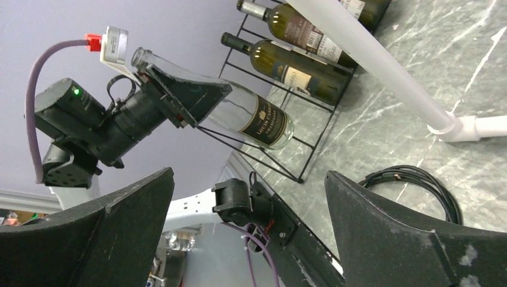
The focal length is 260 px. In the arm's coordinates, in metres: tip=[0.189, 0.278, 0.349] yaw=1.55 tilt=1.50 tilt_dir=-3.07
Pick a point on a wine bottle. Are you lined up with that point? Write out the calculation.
Wine bottle: pixel (245, 113)
Going straight down, the gripper lands at: (466, 248)
Gap right in the image ≈ -0.161 m
Gap up in the image ≈ 0.205 m
Image right, in the arm's axes = (cos(yaw), sin(yaw)) = (cos(1.55), sin(1.55)) = (0.021, 1.000)
Image up, in the arm's axes = (-sin(yaw), cos(yaw)) = (-1.000, 0.021)
Move = gap right · image right + gap up · image up = -0.161 · (0.021, 1.000) + 0.205 · (-1.000, 0.021) = (-0.208, -0.157) m
Target = tip + move = (0.189, 0.278) + (-0.208, -0.157) = (-0.019, 0.121) m
Length of the move = √((-0.208)² + (-0.157)²) = 0.261 m
Lined up (within 0.02 m)? 0.261 ≥ 0.02, so no
